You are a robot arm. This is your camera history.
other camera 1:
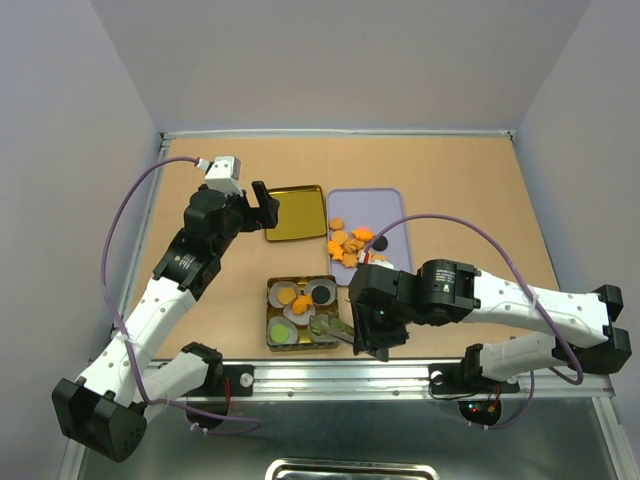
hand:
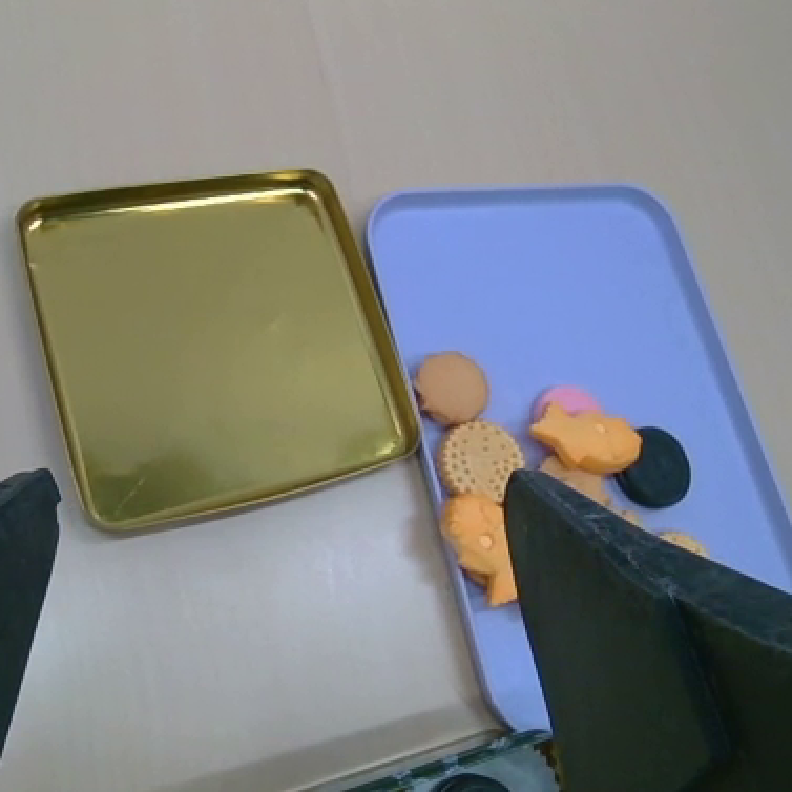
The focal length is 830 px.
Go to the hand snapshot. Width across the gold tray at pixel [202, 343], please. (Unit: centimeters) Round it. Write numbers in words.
Eighteen centimetres.
